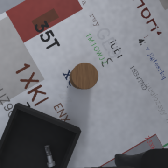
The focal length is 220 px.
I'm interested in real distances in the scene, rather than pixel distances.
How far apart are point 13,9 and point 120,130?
26.5 centimetres

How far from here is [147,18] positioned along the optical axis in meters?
0.37

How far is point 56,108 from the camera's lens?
0.35 meters

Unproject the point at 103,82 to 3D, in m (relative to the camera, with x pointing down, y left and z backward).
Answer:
(-0.002, -0.031, -0.361)

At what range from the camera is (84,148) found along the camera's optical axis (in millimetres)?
355

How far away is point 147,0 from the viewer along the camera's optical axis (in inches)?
14.64

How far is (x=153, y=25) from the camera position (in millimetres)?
372

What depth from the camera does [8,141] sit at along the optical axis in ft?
1.11

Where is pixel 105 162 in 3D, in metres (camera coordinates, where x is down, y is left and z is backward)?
(0.127, -0.035, -0.359)

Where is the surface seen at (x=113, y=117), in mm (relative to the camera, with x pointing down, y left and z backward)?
(55, -47, -361)

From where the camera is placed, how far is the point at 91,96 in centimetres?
35.8

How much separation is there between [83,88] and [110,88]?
75mm

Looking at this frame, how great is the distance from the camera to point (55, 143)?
1.136 ft

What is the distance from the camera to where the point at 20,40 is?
346 millimetres
